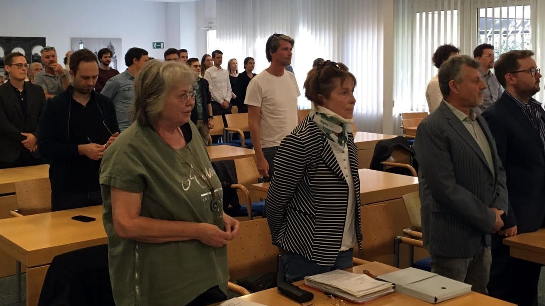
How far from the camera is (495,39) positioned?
33.9ft

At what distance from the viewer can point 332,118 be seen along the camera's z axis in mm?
2887

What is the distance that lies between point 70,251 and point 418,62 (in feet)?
30.9

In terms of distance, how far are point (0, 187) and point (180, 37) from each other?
11.1m

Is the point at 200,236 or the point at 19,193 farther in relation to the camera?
the point at 19,193

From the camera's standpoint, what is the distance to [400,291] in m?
2.56

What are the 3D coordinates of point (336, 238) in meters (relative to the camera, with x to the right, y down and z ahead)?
(0.26, 0.35, 2.87)

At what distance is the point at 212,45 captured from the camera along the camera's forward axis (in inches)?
617

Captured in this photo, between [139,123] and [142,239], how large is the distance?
0.37m

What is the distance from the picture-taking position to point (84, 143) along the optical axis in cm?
391

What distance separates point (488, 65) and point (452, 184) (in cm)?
365

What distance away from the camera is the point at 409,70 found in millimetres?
11710

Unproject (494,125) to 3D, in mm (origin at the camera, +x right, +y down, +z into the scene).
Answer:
(1105, -136, 3546)

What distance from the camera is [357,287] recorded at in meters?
2.50

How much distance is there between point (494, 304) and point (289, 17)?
456 inches

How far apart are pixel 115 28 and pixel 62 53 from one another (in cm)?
141

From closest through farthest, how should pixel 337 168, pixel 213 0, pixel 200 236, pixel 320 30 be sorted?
pixel 200 236, pixel 337 168, pixel 320 30, pixel 213 0

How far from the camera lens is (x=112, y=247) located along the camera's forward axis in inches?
88.8

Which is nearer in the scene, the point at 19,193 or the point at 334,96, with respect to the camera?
the point at 334,96

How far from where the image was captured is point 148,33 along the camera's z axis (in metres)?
15.9

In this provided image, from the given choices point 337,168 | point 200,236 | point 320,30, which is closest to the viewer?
point 200,236

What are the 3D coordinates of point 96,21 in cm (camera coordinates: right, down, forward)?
(-381, -284, 1515)
